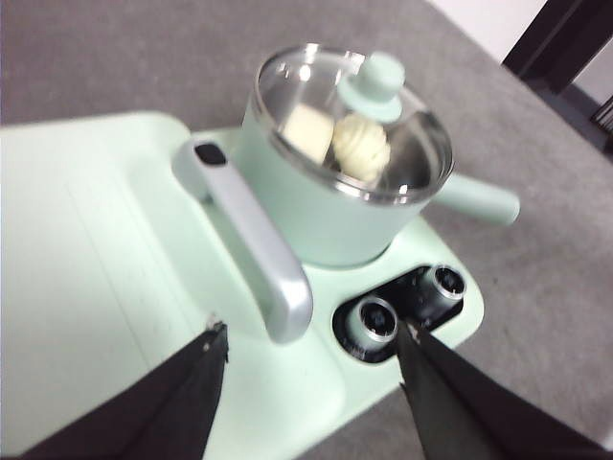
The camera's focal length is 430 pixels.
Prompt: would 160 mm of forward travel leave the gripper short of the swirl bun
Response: Yes

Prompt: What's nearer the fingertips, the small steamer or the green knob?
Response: Between the green knob and the small steamer, the end-of-arm tool is nearest to the small steamer.

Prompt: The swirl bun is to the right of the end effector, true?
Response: Yes

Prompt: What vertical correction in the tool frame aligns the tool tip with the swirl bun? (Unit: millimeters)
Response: From the hand camera's perspective, the swirl bun is offset from the gripper centerline by 16 mm up.

